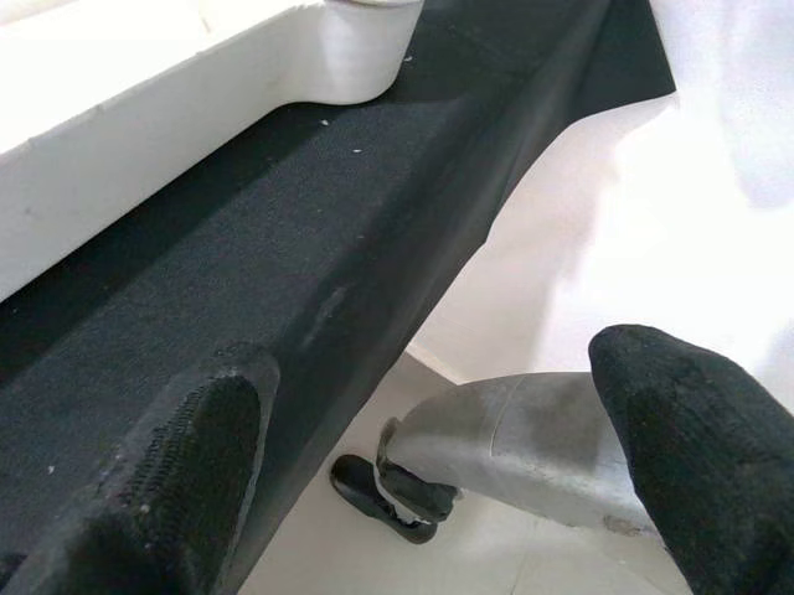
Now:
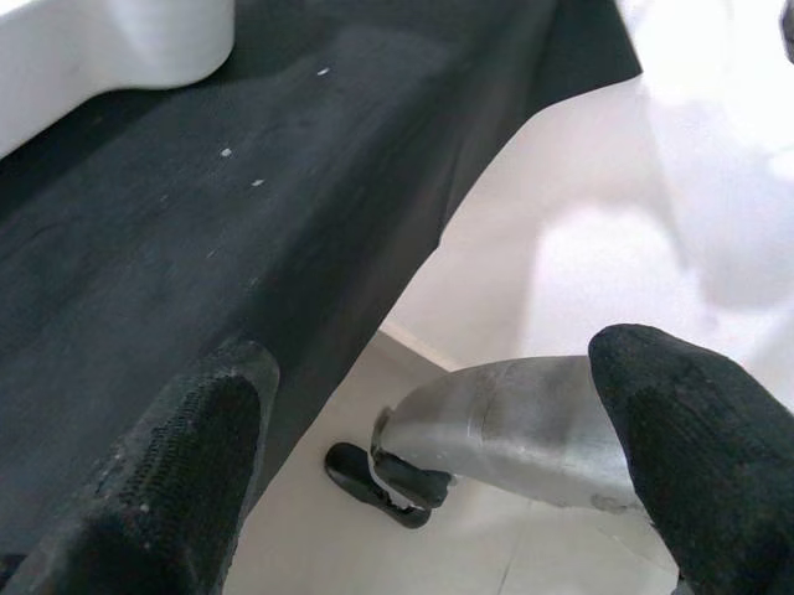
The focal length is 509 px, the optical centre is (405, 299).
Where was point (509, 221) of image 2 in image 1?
[533, 233]
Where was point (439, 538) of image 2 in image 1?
[445, 556]
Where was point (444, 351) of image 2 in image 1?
[456, 365]
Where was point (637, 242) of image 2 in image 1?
[661, 257]
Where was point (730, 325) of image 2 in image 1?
[751, 344]
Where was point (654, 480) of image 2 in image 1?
on the gripper
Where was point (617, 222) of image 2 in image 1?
[643, 237]
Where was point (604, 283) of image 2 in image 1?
[626, 298]
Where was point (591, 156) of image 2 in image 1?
[621, 170]
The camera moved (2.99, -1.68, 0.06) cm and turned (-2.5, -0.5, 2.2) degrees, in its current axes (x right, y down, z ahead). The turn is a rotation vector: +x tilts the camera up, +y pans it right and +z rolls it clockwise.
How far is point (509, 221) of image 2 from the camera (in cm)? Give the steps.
Match in image 1: (533, 233)
Lens distortion: small
Without the rotation = (533, 233) rotated by (2.5, 0.5, -2.2) degrees = (536, 205)
Disparity in x = 536 − 509 = 27 px
Pixels from centre = 536 − 405 = 131 px
Depth = (focal length × move right − pixels from centre × move ahead) / disparity = (509 × 2.99 − 131 × 0.06) / 27 = (1521.91 − 7.86) / 27 = 1514.05 / 27 = 56.1 cm
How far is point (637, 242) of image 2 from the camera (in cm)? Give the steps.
Match in image 1: (661, 257)
Lens distortion: small
Without the rotation = (661, 257) rotated by (2.5, 0.5, -2.2) degrees = (666, 224)
Disparity in x = 666 − 637 = 29 px
Pixels from centre = 666 − 405 = 261 px
Depth = (focal length × move right − pixels from centre × move ahead) / disparity = (509 × 2.99 − 261 × 0.06) / 29 = (1521.91 − 15.66) / 29 = 1506.25 / 29 = 51.9 cm
